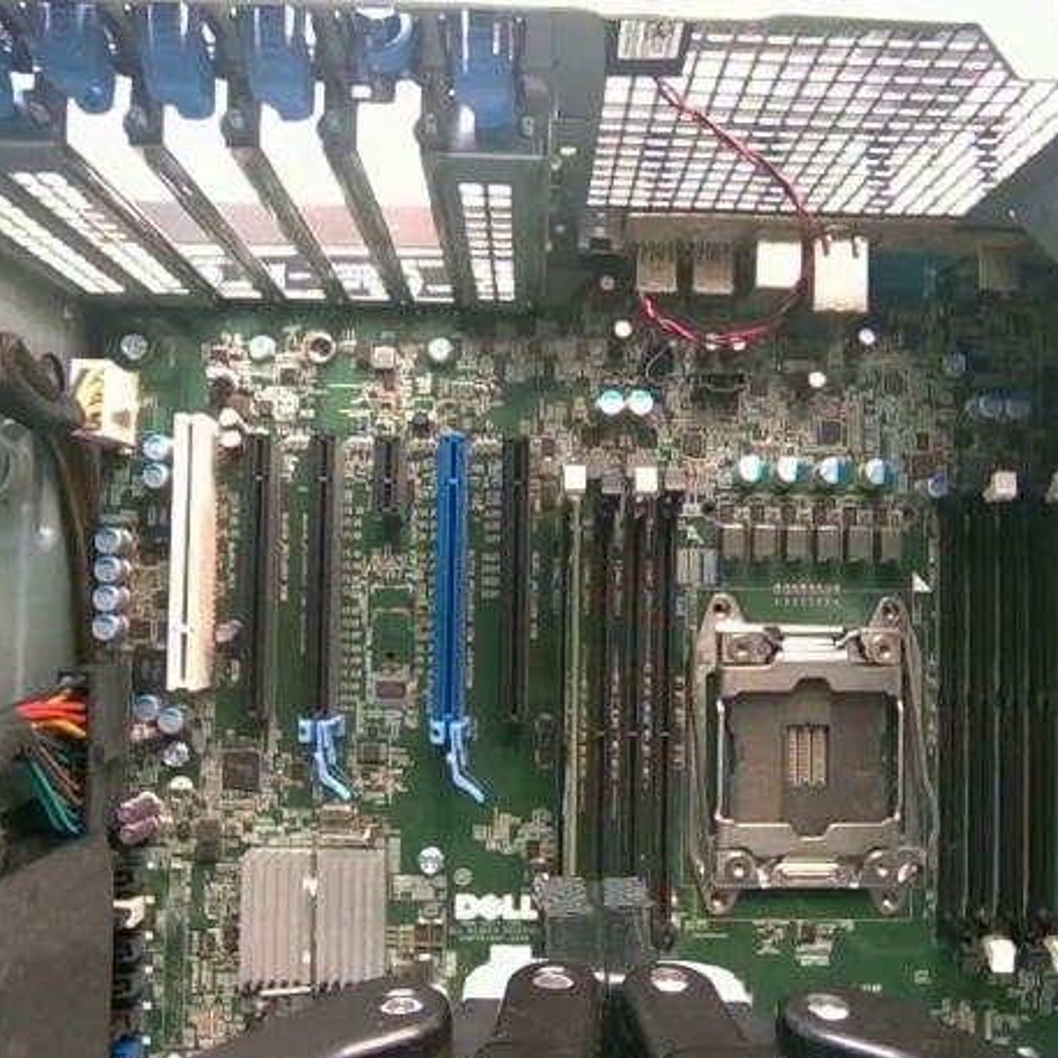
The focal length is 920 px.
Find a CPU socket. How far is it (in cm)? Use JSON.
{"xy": [804, 730], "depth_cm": 29.7}
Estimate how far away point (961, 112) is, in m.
0.209
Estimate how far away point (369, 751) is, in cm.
29.4
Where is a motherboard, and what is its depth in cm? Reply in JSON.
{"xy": [489, 607], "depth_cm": 29.9}
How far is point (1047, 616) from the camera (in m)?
0.301
